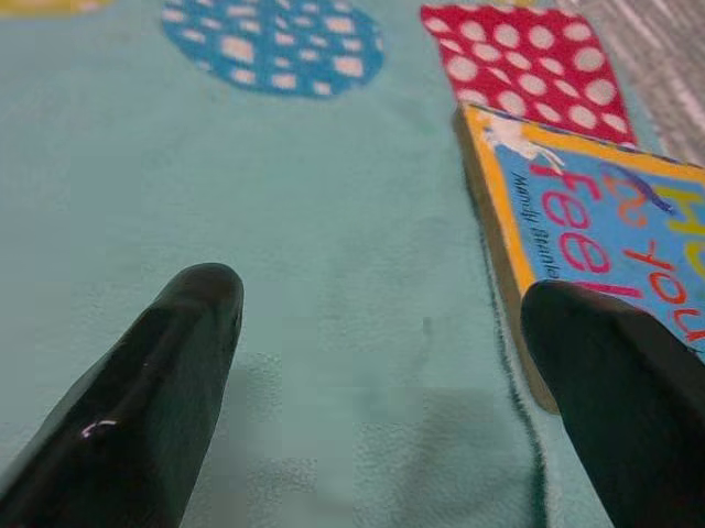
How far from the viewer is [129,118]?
0.637 feet

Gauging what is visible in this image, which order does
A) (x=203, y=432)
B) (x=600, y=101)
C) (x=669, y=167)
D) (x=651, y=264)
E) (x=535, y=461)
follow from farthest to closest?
(x=600, y=101) > (x=669, y=167) > (x=651, y=264) > (x=535, y=461) > (x=203, y=432)

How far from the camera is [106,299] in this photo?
14.4 cm

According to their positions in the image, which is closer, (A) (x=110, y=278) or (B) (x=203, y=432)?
(B) (x=203, y=432)

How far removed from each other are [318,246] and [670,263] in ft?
0.577

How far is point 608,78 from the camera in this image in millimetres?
320

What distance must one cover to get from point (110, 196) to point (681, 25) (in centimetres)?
58.2

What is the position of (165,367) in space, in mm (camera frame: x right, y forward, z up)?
(-27, 63, -15)

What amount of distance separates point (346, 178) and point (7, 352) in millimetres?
138

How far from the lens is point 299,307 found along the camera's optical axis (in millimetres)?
158

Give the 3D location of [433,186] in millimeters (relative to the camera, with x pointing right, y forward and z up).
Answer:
(35, 212, 37)

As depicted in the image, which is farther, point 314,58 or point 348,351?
point 314,58

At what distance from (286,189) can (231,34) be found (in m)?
0.122

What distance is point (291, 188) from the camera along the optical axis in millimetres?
193

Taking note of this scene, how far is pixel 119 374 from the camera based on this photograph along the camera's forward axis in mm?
61

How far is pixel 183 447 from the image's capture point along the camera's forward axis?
0.233 feet

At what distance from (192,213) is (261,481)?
0.330 ft

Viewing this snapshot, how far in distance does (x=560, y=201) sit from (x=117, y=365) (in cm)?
21.4

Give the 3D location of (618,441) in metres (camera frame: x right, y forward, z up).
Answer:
(0.041, 0.071, -0.028)

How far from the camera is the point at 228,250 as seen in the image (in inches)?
6.54

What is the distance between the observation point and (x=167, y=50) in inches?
8.98

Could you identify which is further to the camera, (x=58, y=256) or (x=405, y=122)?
(x=405, y=122)

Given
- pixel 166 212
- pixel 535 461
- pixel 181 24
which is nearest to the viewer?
pixel 535 461
